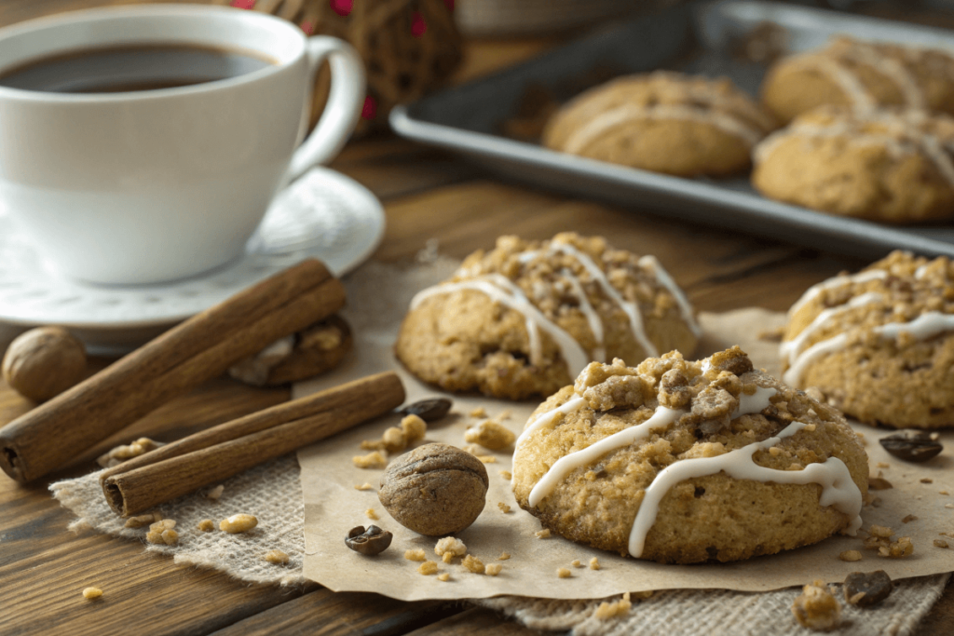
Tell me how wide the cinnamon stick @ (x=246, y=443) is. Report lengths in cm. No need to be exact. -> Around 1 cm, I'd say.
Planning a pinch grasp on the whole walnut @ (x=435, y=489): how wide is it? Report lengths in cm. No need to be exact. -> Maybe 2 cm.
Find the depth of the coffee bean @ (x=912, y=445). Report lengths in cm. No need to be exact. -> It's roughly 34 cm from the lens.
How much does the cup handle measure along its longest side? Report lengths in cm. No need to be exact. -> About 4 cm, I think.
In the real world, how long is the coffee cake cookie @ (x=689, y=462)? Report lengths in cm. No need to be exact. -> That's around 7 cm.
